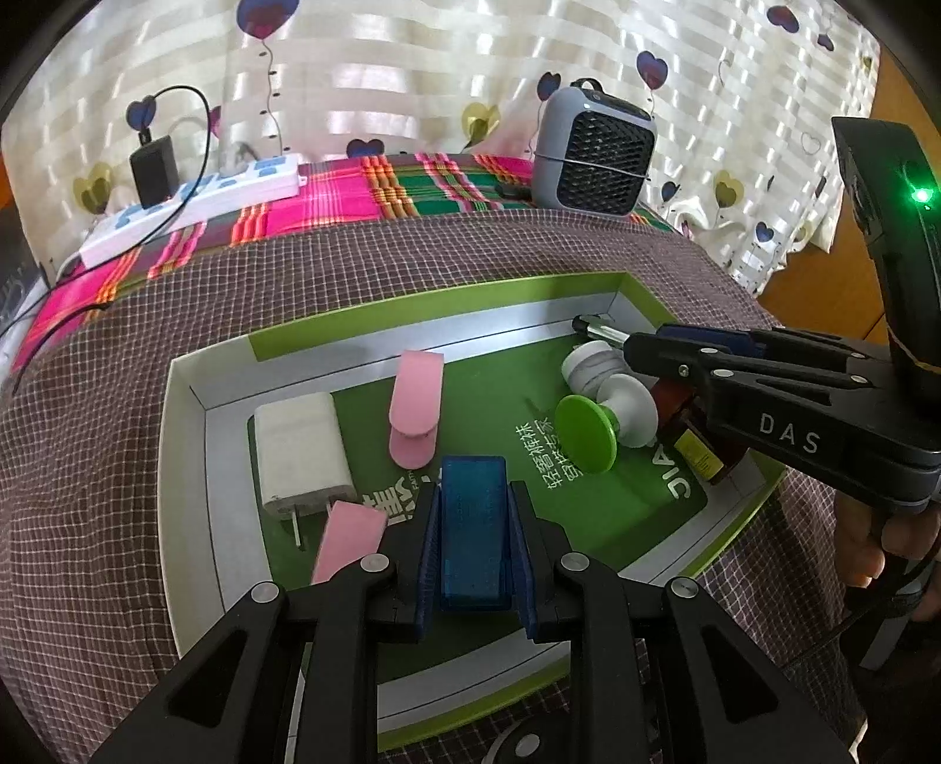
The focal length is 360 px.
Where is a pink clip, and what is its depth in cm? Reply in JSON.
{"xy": [415, 406], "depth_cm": 12.6}
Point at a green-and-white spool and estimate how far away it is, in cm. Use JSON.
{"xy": [589, 432], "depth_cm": 13.1}
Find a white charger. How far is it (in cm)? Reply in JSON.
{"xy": [303, 453], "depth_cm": 11.3}
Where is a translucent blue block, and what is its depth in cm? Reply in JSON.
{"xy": [474, 547], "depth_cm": 10.4}
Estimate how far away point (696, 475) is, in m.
0.153
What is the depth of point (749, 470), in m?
0.142
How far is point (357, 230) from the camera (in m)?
0.235
